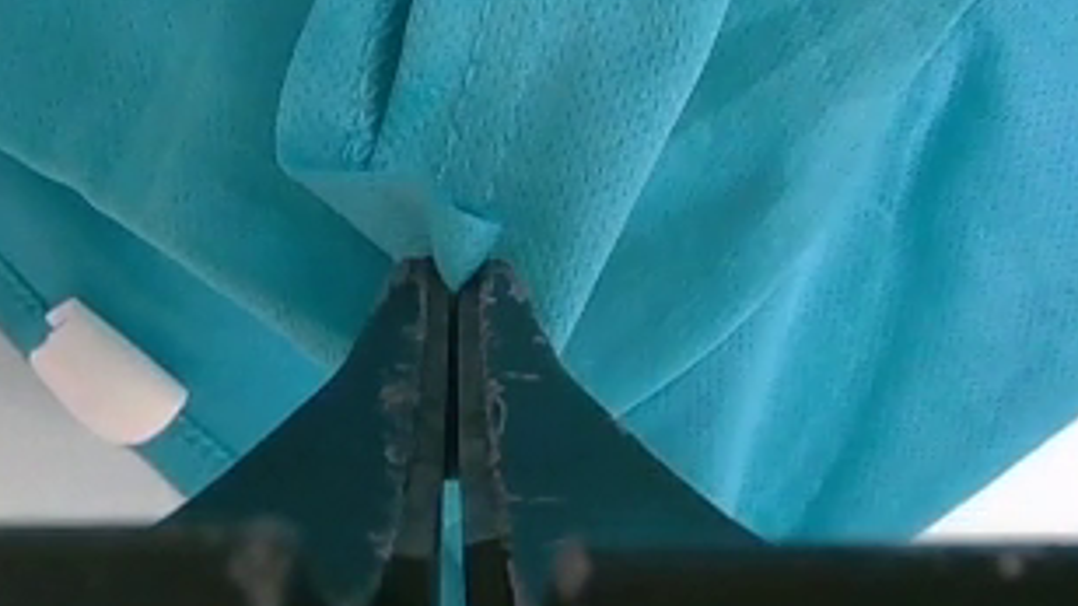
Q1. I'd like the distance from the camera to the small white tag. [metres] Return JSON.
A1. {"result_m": 0.22}

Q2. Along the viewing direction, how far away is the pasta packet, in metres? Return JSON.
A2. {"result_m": null}

